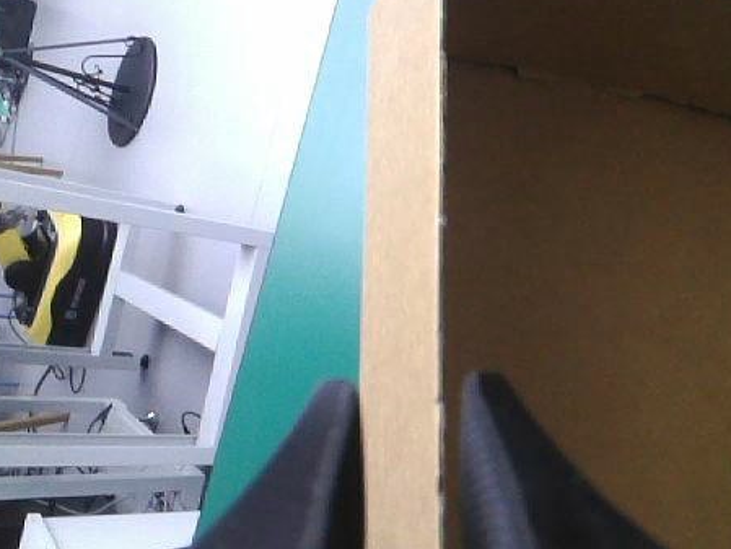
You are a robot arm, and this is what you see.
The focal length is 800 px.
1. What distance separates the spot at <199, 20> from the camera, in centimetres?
298.2
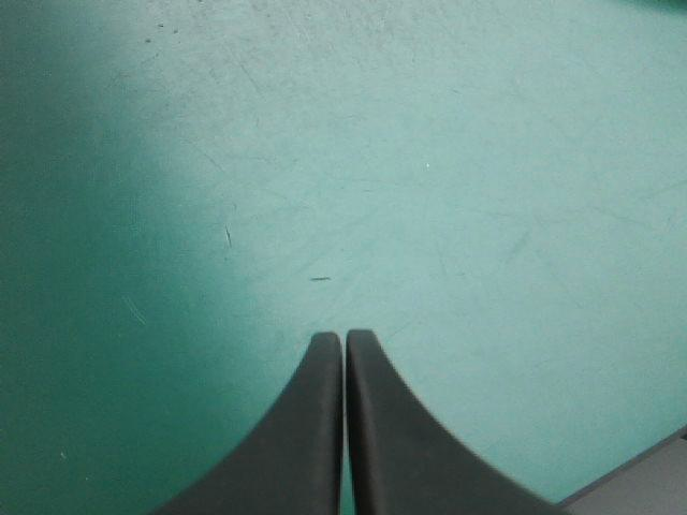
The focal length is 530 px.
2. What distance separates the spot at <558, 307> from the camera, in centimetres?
25.5
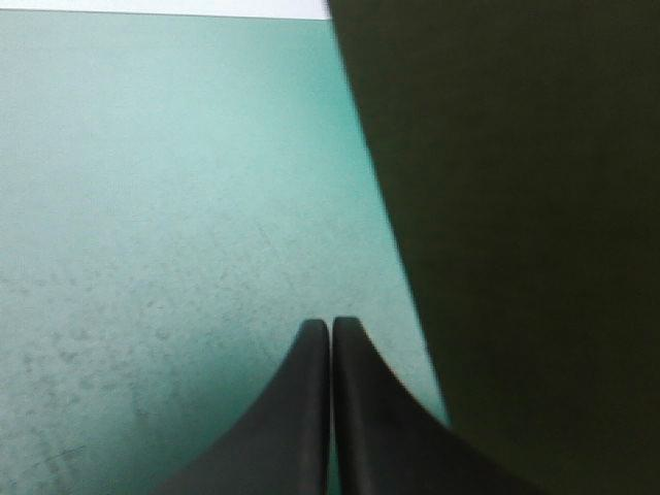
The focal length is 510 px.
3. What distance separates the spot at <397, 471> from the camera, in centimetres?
6.2
